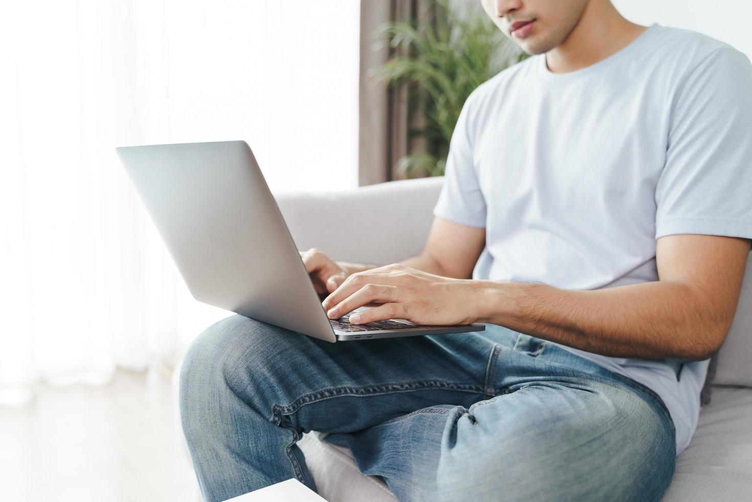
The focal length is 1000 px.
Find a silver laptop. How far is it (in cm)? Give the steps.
Pixel: (240, 238)
Edge pixels: (119, 147), (462, 331)
Apparent span = sqrt((462 - 119)^2 + (331 - 147)^2) = 389 px
True span: about 37.0 cm
Depth = focal length * true span / apparent span = 1000 * 37.0 / 389 = 95.1 cm
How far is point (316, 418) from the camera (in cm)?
103.3
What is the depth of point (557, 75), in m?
1.228
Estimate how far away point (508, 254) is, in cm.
123.0
